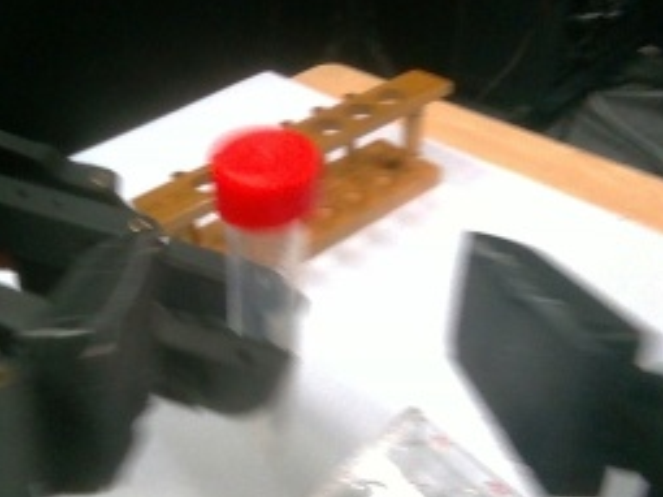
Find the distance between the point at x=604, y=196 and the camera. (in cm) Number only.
48.5
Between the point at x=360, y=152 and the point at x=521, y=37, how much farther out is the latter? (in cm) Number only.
100.5
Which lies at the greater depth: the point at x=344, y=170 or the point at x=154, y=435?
point at x=344, y=170
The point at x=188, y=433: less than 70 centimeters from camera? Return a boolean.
true
